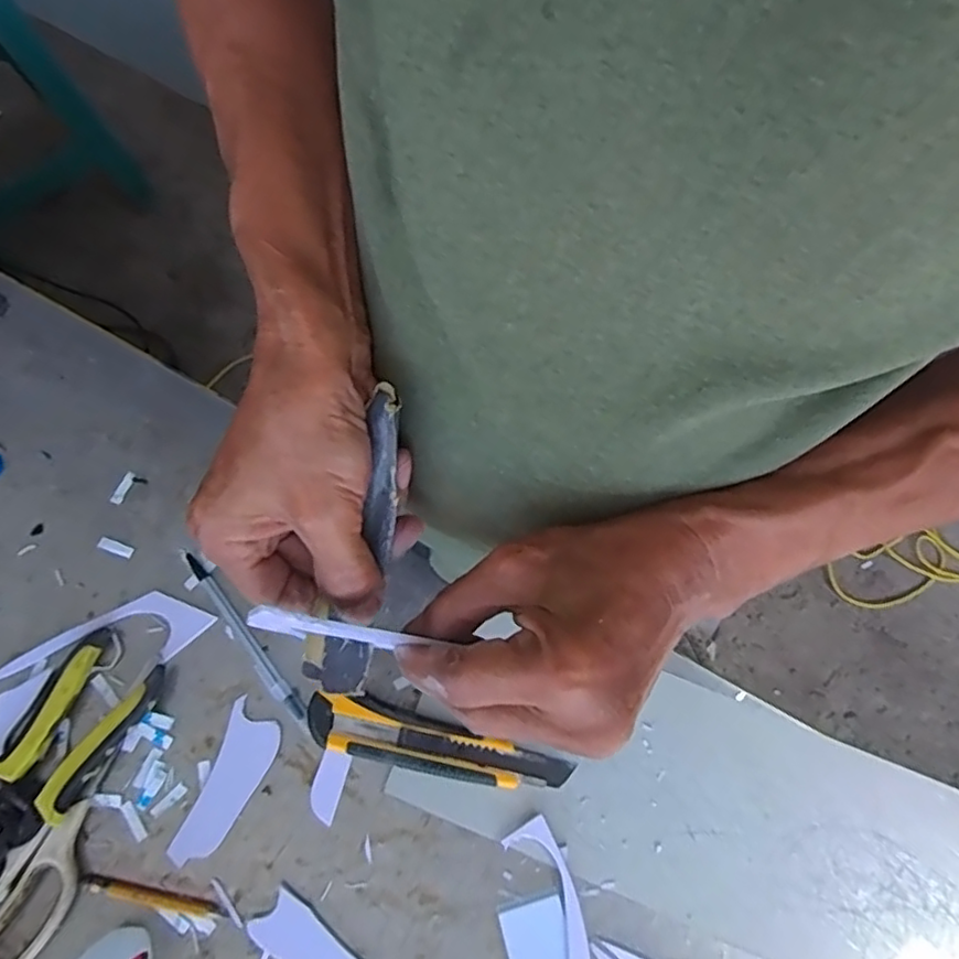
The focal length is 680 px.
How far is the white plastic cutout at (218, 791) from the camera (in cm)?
43.0
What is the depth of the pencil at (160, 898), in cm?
40.6
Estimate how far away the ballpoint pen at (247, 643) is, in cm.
45.7
